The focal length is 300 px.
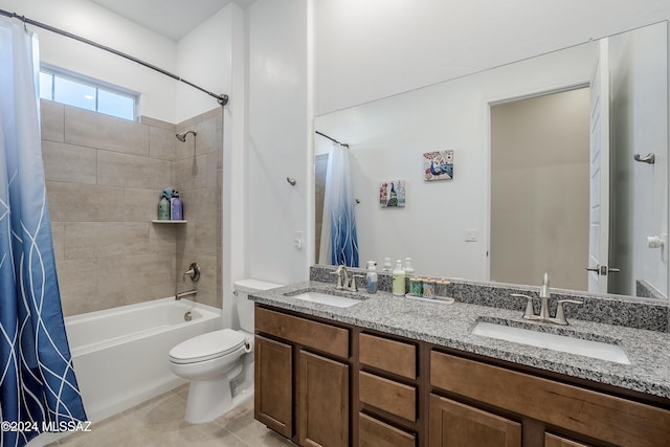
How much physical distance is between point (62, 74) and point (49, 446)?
8.35ft

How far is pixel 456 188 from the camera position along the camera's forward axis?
1575 millimetres

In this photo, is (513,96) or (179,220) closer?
(513,96)

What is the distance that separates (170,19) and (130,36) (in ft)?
1.24

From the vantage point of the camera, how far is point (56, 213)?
89.3 inches

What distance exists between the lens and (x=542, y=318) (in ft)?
3.96

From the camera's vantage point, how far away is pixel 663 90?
3.63 feet

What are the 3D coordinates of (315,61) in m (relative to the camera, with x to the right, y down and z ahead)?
(-0.14, -1.14, 2.12)

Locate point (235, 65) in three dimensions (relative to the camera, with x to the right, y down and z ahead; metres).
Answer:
(-0.82, -1.30, 2.48)

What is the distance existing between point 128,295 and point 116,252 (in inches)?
15.4

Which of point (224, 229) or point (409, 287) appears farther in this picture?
point (224, 229)

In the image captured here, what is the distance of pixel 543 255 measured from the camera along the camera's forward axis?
1.37 metres

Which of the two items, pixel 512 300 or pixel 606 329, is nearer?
pixel 606 329

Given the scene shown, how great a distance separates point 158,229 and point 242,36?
6.18 feet

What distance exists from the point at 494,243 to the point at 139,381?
2.46m

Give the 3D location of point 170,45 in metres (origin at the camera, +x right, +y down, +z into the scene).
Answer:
(-1.60, -1.72, 2.92)

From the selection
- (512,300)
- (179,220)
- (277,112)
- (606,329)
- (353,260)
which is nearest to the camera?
(606,329)

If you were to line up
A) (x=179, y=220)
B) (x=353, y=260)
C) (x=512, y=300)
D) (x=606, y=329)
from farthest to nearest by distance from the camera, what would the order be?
(x=179, y=220) > (x=353, y=260) > (x=512, y=300) > (x=606, y=329)

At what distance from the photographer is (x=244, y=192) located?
2.55m

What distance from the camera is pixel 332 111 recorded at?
2.06m

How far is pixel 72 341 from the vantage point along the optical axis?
7.40 ft

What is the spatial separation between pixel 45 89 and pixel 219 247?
1.71 m

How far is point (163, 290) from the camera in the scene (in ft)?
9.45
